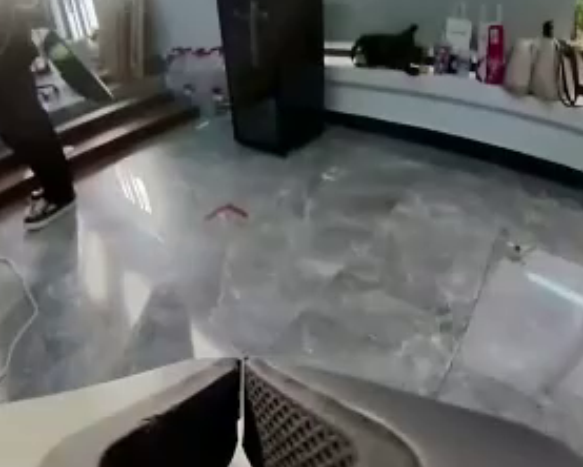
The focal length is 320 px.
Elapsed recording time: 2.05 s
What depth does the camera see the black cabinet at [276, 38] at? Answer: 1.39 metres, roughly.
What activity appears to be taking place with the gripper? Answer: Moving an empty gripper through a room
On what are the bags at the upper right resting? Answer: The bags are resting on a white ledge along the wall.
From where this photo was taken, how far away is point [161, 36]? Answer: Approximately 2.47 metres.
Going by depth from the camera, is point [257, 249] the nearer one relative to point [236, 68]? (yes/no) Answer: Yes
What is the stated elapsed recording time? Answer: The stated elapsed recording time is 2.05 s.
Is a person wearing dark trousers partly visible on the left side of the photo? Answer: Yes, a person wearing dark trousers is partly visible on the left.
